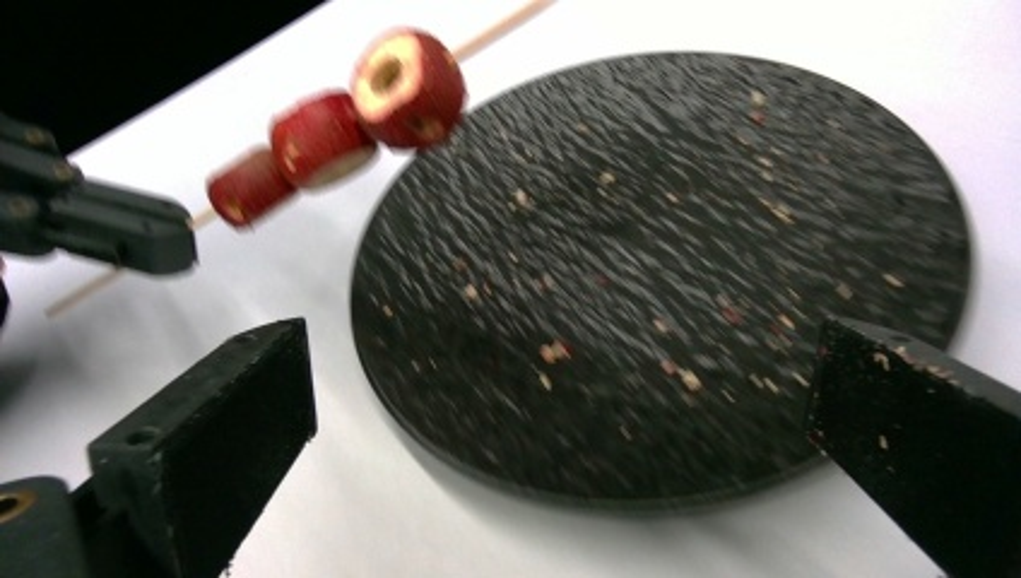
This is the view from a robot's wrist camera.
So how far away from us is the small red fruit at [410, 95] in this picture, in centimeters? 13.0
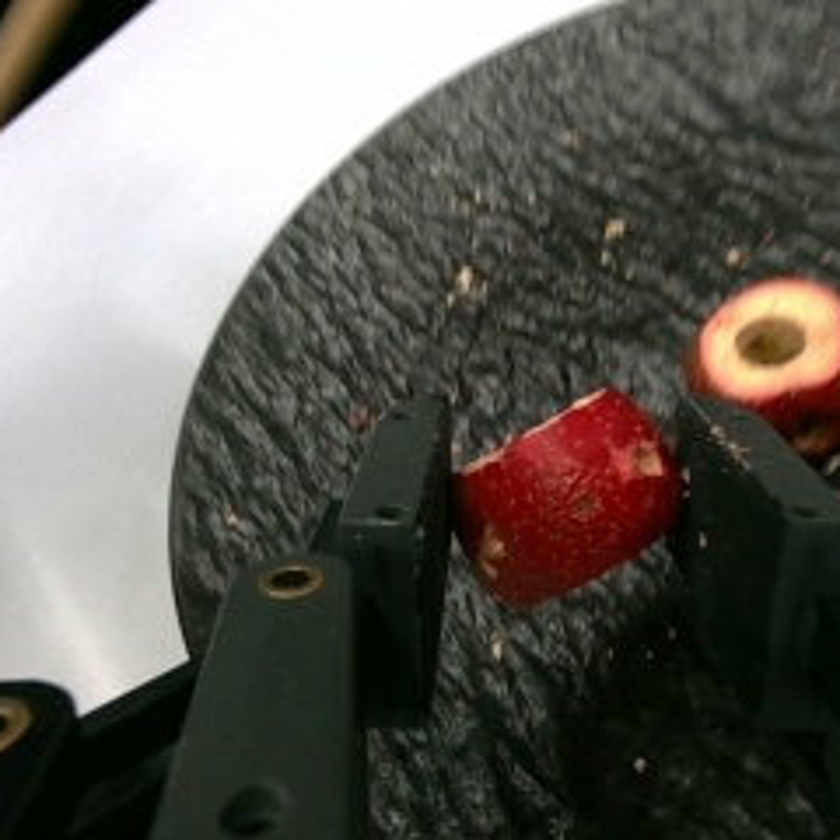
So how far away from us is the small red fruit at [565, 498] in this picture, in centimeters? 9.5
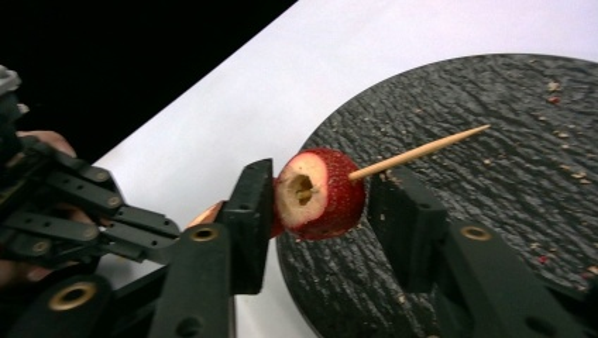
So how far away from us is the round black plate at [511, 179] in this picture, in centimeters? 16.0
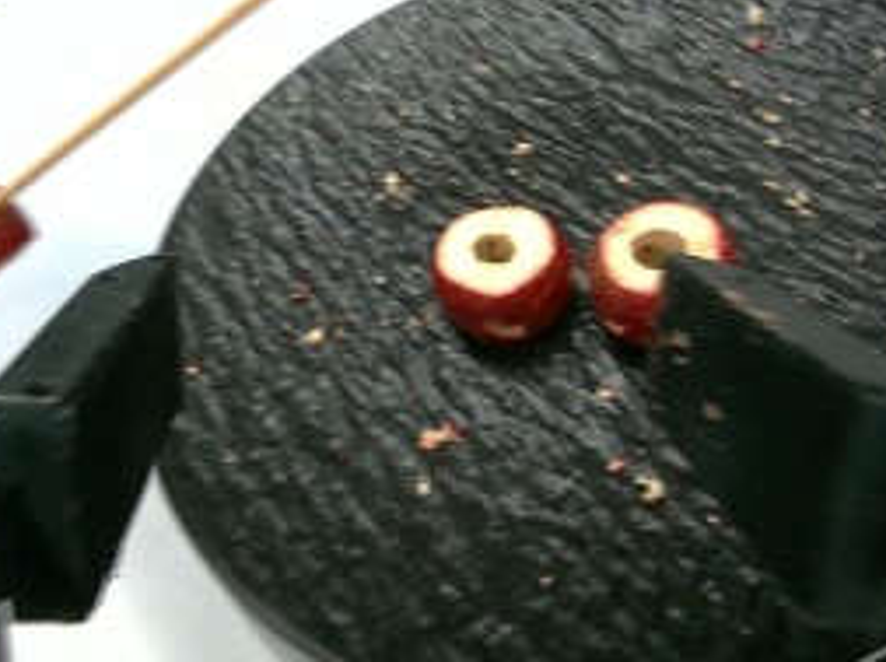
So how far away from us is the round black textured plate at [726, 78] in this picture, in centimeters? 19.4
